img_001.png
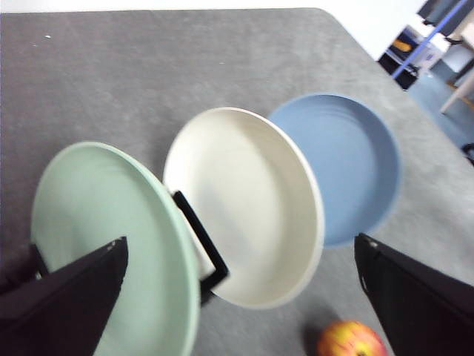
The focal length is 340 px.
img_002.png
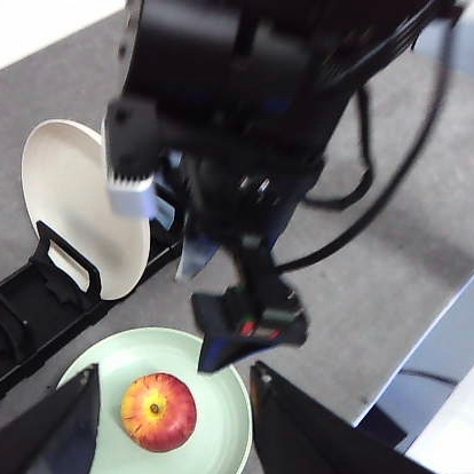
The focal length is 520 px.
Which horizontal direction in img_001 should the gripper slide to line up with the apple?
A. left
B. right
B
